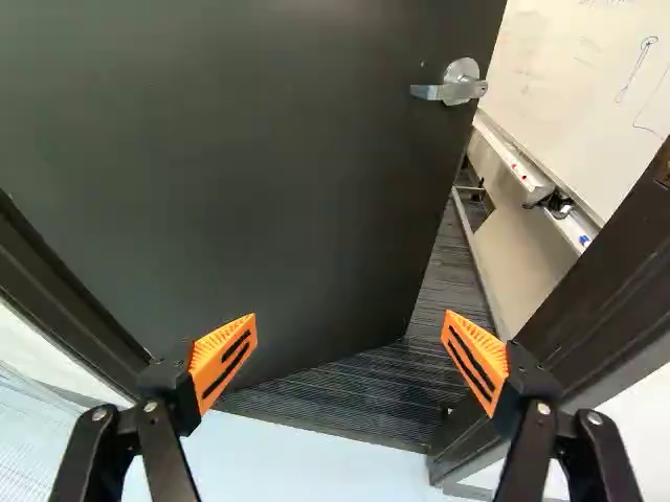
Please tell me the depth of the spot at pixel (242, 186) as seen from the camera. 53.8 cm
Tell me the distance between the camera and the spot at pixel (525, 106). 107.2 cm
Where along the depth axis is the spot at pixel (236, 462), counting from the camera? 83.7 cm
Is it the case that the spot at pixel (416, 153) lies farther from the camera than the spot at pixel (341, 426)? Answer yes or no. no
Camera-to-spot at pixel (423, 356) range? 112.1 cm
